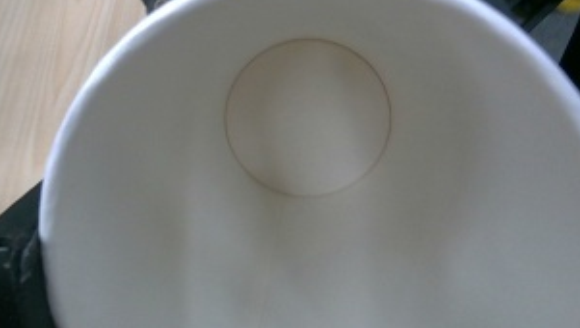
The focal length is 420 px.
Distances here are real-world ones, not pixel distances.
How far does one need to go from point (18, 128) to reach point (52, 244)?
0.786 ft

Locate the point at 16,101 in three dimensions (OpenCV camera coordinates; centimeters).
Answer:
(-18.4, -4.2, 26.2)

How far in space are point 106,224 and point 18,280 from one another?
0.054 feet

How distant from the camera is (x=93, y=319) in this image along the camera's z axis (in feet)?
0.217

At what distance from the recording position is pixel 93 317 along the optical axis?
6.6 centimetres

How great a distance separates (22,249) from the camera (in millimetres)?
58

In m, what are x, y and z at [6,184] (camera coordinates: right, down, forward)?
(-0.169, 0.012, 0.234)

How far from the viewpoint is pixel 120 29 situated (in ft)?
0.942

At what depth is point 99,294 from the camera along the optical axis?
68mm

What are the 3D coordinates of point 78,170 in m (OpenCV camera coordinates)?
(-0.033, 0.001, 0.061)

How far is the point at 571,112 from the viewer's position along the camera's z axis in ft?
0.177

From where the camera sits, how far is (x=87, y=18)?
0.294 m

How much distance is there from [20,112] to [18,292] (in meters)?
0.249

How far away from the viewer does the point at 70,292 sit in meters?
0.063

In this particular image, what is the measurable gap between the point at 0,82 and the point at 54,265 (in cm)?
27.6

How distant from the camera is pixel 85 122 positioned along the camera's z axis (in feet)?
0.188
